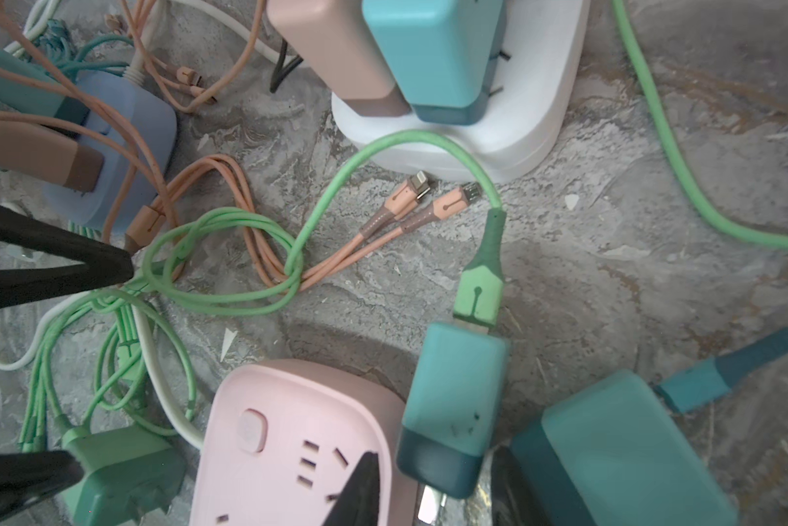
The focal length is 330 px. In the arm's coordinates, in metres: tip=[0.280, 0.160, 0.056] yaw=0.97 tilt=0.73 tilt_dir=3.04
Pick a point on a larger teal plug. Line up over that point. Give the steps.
Larger teal plug: pixel (620, 477)
Where the gripper would land: (427, 465)
Offset right in the picture ≈ 0.052 m
Offset up in the picture ≈ -0.001 m
Picture right, in the arm's axes = (cos(yaw), sin(yaw)) = (cos(0.97), sin(0.97)) = (0.565, 0.825)
Picture up, in the arm's axes = (-sin(yaw), cos(yaw)) = (-0.825, 0.565)
Move = offset right × picture right + offset up × picture up = 0.052 × (0.565, 0.825) + (-0.001) × (-0.825, 0.565) = (0.030, 0.042) m
Target = tip + move = (0.280, 0.160) + (0.030, 0.042) = (0.310, 0.202) m
Length of the move = √(0.030² + 0.042²) = 0.052 m
Lined up before the move (within 0.02 m)? 0.052 ≥ 0.02, so no
